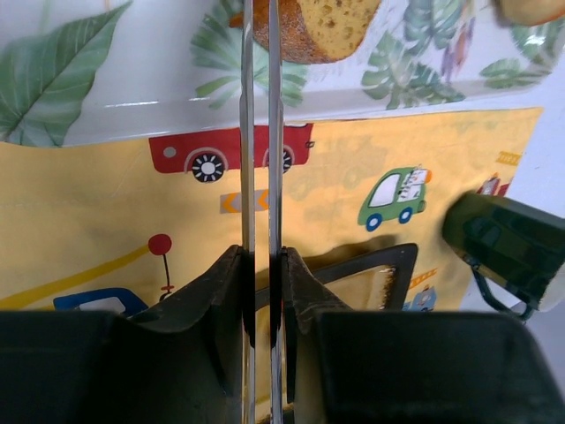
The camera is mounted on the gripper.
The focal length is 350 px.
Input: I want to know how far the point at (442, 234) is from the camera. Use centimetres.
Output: 37.7cm
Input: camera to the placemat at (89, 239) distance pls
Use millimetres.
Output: 183mm
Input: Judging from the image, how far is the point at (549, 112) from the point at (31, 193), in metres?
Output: 0.486m
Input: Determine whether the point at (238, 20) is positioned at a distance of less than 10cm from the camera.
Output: no
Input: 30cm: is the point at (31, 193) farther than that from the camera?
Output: no
